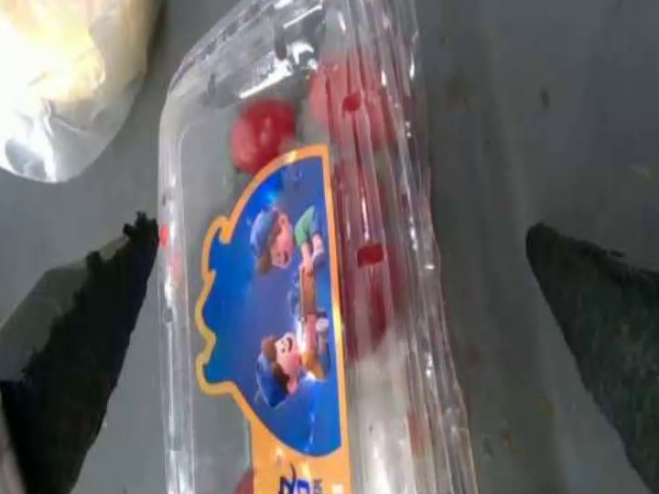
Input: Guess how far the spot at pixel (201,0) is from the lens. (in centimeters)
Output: 22.0 cm
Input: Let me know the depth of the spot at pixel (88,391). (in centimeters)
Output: 8.7 cm
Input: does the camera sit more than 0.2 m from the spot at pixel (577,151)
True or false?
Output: False
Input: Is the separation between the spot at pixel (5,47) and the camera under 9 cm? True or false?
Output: False
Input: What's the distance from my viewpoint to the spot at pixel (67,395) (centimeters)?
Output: 8.0 cm
